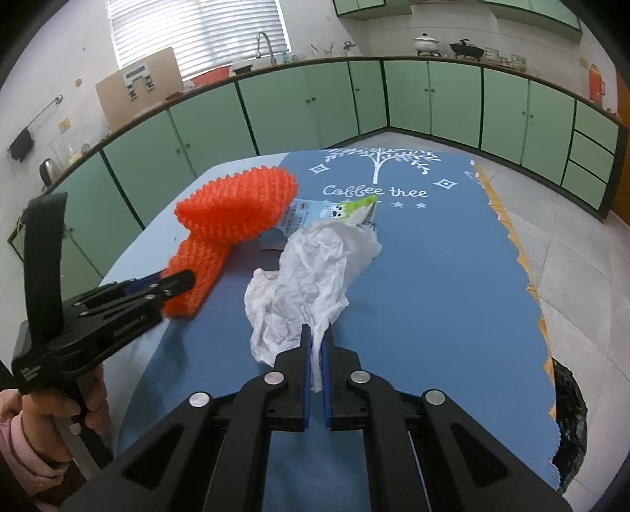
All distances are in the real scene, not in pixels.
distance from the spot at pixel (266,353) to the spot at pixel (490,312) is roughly 162 mm
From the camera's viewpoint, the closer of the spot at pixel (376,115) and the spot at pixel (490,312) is the spot at pixel (490,312).
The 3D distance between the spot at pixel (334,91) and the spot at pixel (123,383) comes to 1971 mm.
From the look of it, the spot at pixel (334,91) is 1458 mm from the camera.
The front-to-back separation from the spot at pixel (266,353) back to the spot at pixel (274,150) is 1349 mm.
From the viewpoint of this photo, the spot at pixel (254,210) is 183 mm away.
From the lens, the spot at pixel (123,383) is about 153 mm away.
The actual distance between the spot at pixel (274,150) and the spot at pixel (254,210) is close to 1509 mm.
